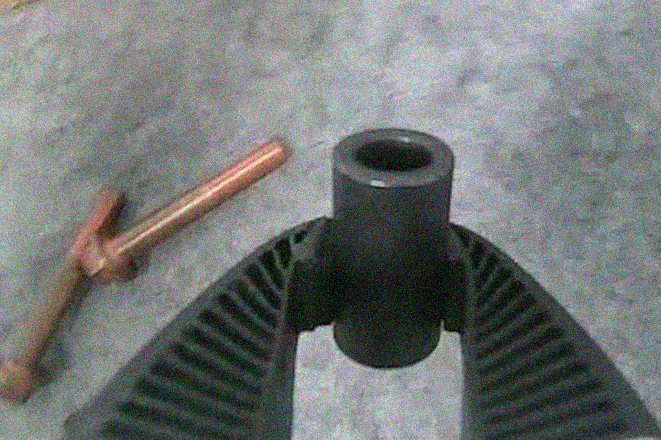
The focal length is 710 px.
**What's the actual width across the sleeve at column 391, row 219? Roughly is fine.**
0.02 metres

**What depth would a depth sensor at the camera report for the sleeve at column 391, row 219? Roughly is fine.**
0.11 metres

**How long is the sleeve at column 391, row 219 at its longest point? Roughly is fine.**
0.04 metres

